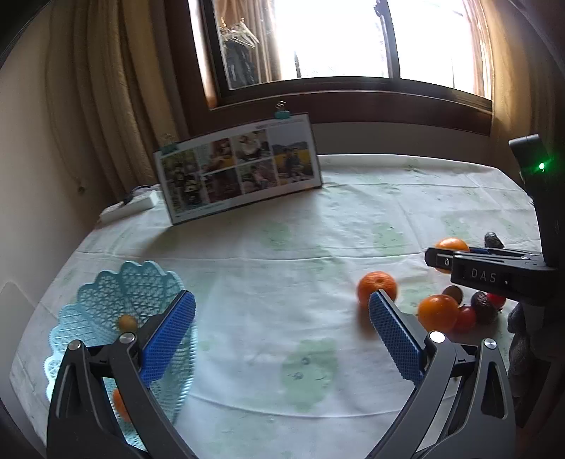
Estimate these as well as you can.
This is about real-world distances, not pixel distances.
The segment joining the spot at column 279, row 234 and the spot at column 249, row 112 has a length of 23.5 inches.
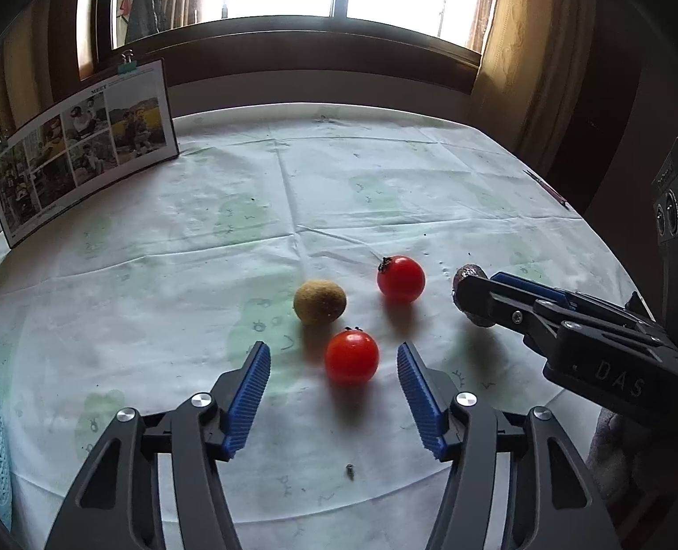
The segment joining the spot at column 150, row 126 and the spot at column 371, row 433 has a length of 15.2 inches.
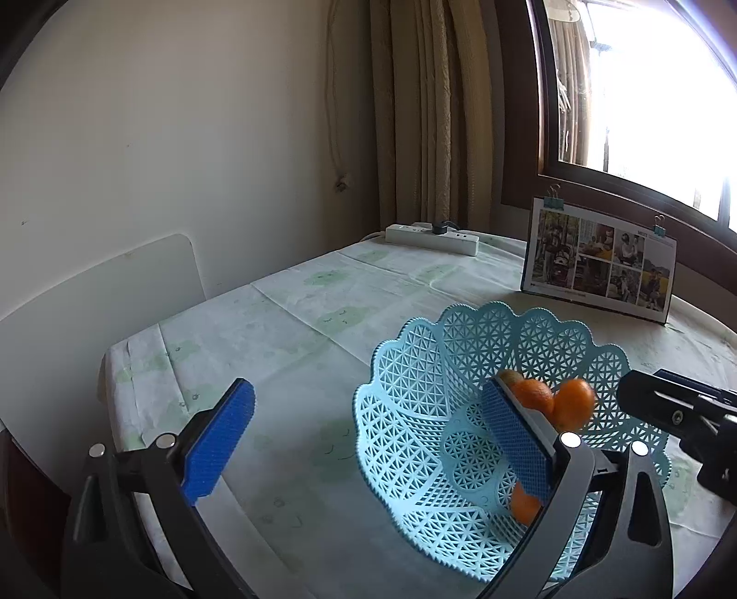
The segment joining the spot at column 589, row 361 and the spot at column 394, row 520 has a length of 8.0 inches.
